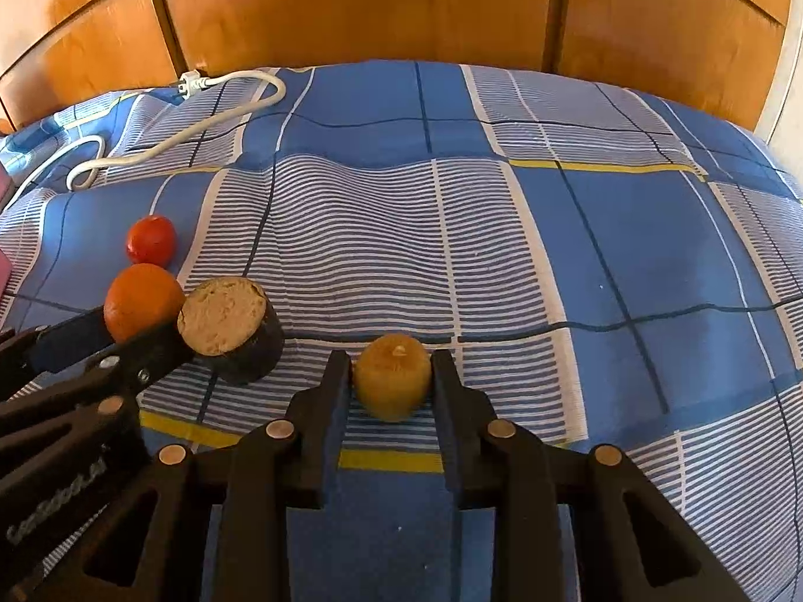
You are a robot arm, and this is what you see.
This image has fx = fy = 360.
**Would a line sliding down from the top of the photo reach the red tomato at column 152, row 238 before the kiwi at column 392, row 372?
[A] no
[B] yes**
[B] yes

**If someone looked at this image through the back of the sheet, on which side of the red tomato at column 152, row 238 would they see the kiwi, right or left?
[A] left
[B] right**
[A] left

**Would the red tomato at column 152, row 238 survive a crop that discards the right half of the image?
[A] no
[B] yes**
[B] yes

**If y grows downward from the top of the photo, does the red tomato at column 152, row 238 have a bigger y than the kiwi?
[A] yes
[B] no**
[B] no

